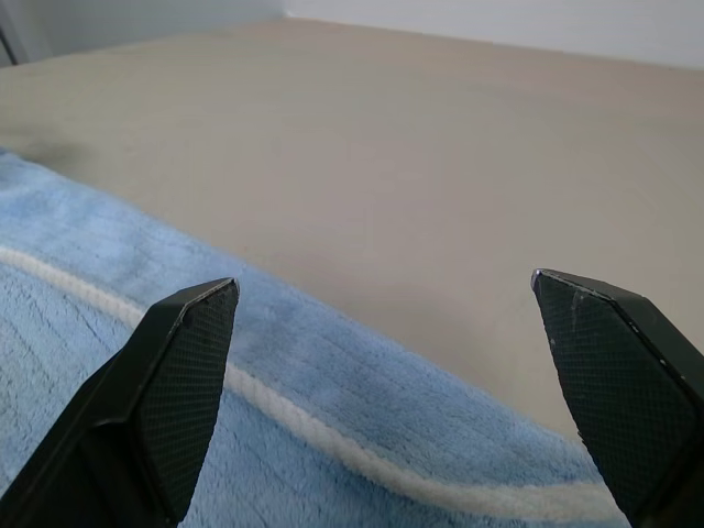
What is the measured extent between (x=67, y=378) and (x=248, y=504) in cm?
9.4

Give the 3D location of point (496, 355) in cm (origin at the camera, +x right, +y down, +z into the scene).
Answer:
(5.8, 3.5, 16.7)

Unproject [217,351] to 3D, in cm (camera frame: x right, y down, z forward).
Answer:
(-2.7, 1.8, 9.1)

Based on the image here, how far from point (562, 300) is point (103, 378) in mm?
87

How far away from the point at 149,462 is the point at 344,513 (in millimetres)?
78

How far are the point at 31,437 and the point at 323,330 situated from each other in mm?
110

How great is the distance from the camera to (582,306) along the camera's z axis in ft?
0.27

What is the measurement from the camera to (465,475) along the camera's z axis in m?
0.12

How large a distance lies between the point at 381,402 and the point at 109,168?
295 millimetres

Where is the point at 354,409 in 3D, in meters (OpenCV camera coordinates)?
(0.003, 0.049, 0.146)

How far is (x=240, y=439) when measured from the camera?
0.464 feet

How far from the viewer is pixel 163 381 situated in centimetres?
6.5

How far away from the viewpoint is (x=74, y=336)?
0.18 meters

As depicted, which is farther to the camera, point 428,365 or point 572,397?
point 428,365

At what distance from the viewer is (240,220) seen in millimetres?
261

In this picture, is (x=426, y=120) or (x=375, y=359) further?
(x=426, y=120)

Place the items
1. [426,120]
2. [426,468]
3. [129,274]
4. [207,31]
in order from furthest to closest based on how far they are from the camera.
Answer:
[207,31] → [426,120] → [129,274] → [426,468]

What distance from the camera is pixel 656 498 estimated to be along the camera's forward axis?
0.208 ft

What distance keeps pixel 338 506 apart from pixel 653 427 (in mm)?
88

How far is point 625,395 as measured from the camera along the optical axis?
7.0cm

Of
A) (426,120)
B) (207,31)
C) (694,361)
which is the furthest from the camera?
(207,31)

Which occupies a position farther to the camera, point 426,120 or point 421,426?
point 426,120

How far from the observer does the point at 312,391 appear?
153 mm
